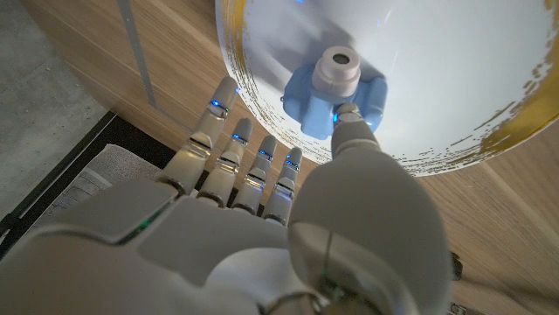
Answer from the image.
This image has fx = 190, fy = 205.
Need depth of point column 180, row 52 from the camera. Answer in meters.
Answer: Depth: 0.251 m.
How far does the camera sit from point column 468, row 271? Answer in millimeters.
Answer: Estimated at 399 mm.
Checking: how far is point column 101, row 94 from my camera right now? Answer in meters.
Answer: 0.508 m from the camera.
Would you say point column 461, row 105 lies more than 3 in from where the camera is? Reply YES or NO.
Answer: YES
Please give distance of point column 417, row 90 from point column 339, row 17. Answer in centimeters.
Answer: Straight line: 8.5 cm.
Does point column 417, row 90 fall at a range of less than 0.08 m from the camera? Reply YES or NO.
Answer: NO
